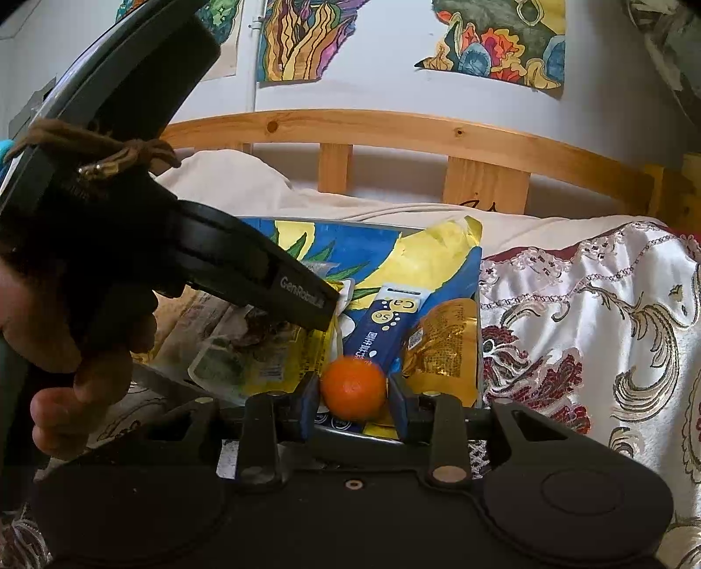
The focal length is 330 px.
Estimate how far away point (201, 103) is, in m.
0.533
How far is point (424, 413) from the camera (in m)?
0.100
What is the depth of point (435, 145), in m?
0.401
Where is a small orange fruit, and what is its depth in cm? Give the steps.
Position in the image: (354, 386)
Endpoints: (353, 357), (353, 420)
Size in the image = 420 − 357 = 63 px
Physical size ≈ 2.7 cm
Distance = focal length × physical size ÷ size in the image = 330 × 2.7 ÷ 63 = 14.1 cm
